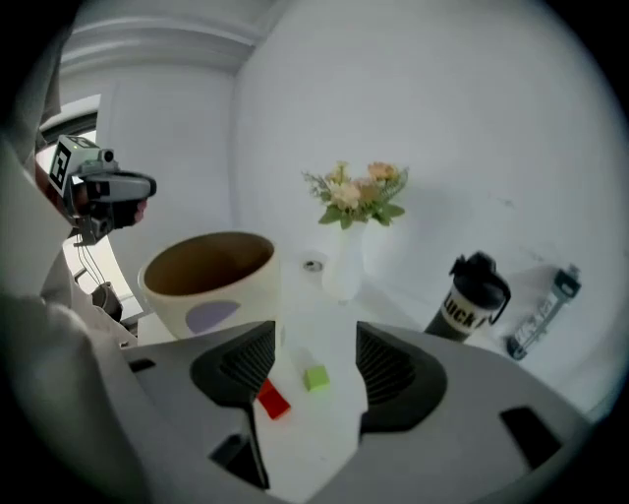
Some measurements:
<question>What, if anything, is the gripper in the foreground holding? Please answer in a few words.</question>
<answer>Nothing; its jaws are open.</answer>
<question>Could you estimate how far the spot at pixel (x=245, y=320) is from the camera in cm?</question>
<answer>Roughly 13.5cm</answer>
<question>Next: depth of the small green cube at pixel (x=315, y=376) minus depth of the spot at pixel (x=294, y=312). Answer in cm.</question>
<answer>Roughly -14.3cm</answer>
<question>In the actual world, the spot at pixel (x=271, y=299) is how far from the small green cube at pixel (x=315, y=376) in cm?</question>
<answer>Roughly 13.4cm</answer>
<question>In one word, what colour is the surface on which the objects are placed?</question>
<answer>White</answer>
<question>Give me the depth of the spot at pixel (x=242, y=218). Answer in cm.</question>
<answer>Roughly 103.5cm</answer>
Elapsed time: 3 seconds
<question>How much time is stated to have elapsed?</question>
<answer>The elapsed time is 3 seconds.</answer>
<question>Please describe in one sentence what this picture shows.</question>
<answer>A fisheye view from behind a gripper shows a white surface with small coloured blocks, a large cream container, a white vase of flowers and two bottles, while another hand-held device is visible on the left.</answer>
